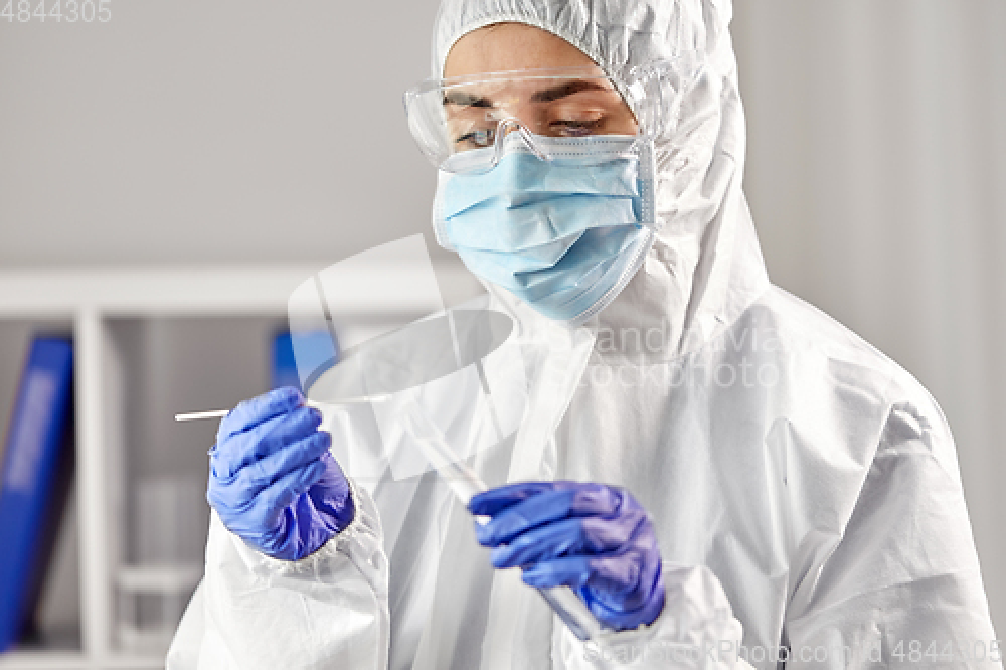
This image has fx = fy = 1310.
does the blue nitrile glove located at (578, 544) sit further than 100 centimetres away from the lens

no

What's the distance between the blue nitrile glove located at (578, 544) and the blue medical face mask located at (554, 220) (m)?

Roughly 0.217 metres.

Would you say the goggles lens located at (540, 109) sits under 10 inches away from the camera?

no

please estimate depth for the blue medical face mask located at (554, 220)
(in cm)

Approximately 80.1 centimetres.

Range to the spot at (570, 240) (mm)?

804 millimetres from the camera.

